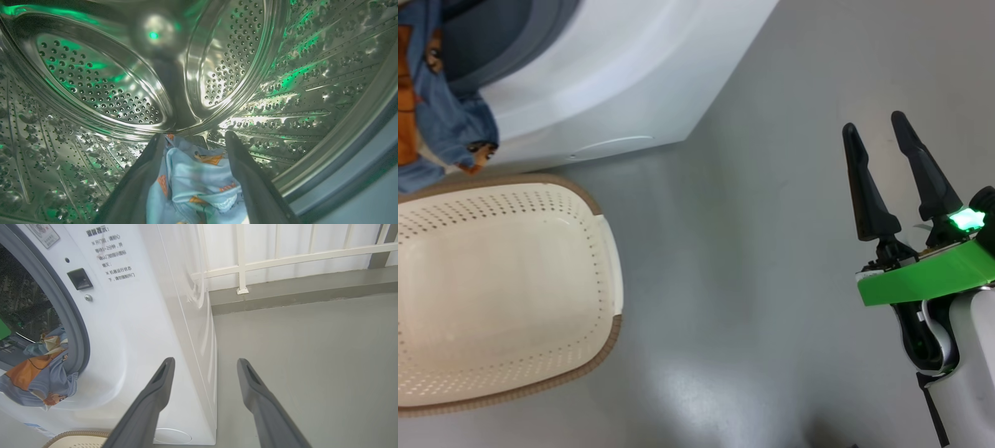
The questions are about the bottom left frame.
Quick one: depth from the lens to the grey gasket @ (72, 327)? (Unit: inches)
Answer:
8.4 inches
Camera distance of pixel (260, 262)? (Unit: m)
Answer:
0.846 metres
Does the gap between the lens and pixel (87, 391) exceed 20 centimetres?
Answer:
Yes
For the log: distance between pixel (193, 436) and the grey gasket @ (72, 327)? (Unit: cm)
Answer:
31.3 centimetres
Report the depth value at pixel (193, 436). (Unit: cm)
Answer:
34.2 centimetres
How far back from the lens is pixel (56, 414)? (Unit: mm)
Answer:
349 millimetres
